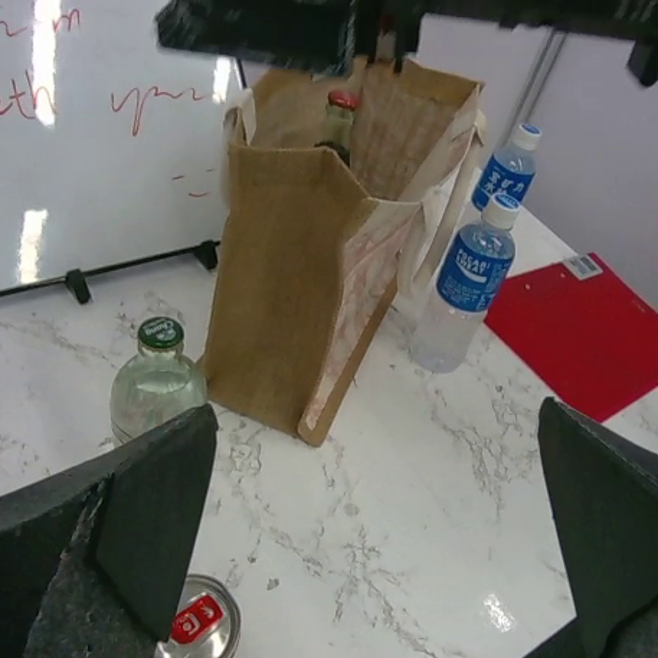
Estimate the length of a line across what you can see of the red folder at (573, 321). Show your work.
Actual size ≈ 23.2 cm
Edges: (522, 275), (648, 389)
Size in the image = √((648 − 522)² + (389 − 275)²) = 170 px
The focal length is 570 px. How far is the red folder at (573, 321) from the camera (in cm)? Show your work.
Distance from the camera = focal length × actual size ÷ size in the image = 570 × 23.2 ÷ 170 = 77.8 cm
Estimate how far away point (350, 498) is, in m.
0.498
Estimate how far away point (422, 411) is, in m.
0.594
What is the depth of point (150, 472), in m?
0.107
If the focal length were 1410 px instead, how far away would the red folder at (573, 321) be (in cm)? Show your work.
Distance from the camera = focal length × actual size ÷ size in the image = 1410 × 23.2 ÷ 170 = 192.4 cm
